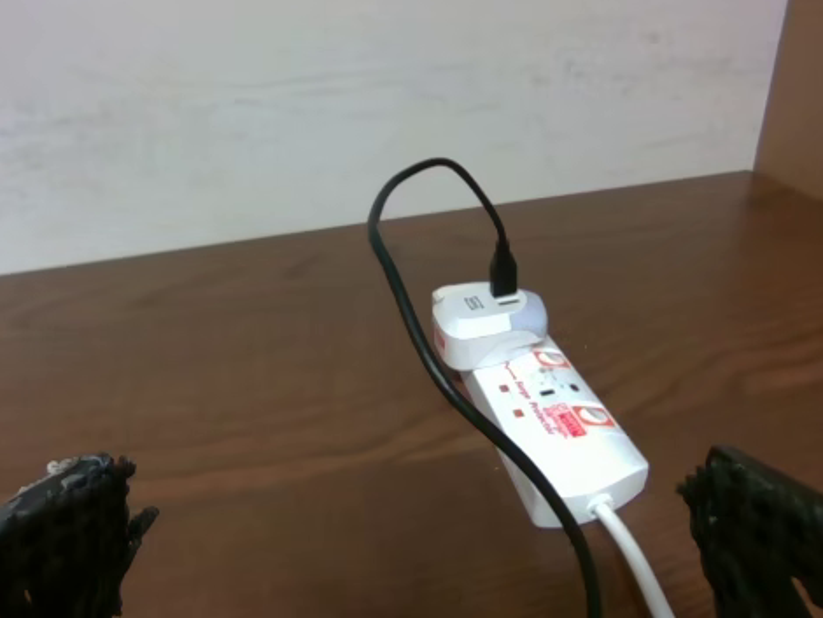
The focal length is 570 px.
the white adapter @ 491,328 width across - 6.9 cm
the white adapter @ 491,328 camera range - 33.8 cm
